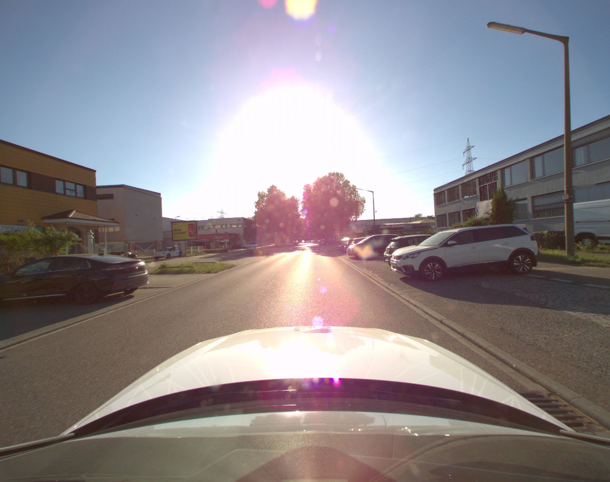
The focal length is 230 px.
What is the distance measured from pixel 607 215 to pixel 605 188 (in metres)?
5.18

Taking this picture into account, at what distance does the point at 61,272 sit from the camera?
669cm

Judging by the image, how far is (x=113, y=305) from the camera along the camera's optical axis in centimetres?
663

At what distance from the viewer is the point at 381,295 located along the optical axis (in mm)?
6303

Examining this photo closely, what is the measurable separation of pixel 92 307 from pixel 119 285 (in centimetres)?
79

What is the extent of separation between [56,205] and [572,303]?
1146 inches

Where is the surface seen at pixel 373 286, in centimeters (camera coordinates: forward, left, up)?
(756, -213, -153)

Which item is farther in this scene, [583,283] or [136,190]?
[136,190]

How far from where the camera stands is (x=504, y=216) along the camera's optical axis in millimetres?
16824

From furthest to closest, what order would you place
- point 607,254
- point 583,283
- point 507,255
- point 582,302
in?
point 607,254, point 507,255, point 583,283, point 582,302

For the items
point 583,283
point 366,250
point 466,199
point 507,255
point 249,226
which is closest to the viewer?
point 583,283

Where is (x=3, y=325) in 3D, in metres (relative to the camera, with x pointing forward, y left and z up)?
(5.21, 6.98, -1.93)

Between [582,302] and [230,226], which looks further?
[230,226]

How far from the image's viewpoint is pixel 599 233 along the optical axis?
11.4 m

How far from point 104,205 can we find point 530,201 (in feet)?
148

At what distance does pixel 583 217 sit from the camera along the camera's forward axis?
39.4 feet

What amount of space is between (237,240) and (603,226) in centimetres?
6102

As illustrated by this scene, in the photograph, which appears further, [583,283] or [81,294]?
[81,294]

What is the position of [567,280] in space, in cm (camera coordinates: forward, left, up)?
(612, -693, -109)

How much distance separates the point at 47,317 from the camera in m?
5.67

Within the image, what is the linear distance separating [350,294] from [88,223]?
2317cm

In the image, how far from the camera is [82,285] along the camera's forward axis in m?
6.78

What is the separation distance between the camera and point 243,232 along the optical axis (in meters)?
64.6
